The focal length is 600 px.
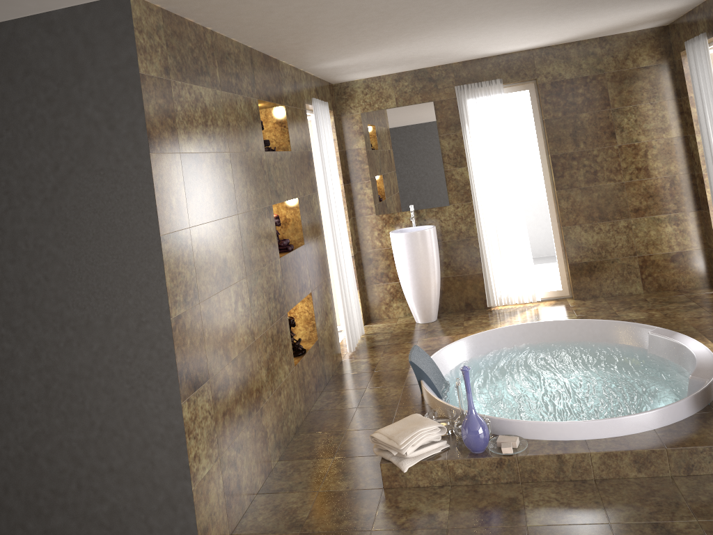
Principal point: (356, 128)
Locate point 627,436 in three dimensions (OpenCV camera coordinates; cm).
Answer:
(131, 148, 290)

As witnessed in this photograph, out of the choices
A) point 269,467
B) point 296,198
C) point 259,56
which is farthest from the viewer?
point 296,198

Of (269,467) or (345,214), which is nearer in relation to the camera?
(269,467)

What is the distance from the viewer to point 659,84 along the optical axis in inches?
227

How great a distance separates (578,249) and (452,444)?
3285 millimetres

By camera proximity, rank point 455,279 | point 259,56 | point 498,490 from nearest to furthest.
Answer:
point 498,490, point 259,56, point 455,279

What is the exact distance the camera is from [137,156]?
263 centimetres

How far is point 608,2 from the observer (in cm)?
434

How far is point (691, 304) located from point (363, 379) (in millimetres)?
2942

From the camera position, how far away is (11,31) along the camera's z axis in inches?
109

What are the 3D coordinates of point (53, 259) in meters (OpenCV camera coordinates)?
(-1.36, 0.58, 2.69)

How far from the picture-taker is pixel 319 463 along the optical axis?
3.34m

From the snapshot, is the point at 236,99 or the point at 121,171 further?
the point at 236,99

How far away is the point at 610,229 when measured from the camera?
5814 mm

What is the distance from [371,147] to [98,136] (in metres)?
3.86

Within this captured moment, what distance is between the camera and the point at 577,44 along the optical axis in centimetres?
593

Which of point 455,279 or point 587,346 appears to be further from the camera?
point 455,279

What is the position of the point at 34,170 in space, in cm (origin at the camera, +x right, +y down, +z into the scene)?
(-146, 19, 273)

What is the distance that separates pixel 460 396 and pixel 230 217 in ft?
5.06

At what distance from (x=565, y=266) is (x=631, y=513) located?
362cm

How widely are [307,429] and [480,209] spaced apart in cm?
294

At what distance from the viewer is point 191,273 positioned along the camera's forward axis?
2.81 m

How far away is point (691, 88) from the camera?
5.53 meters
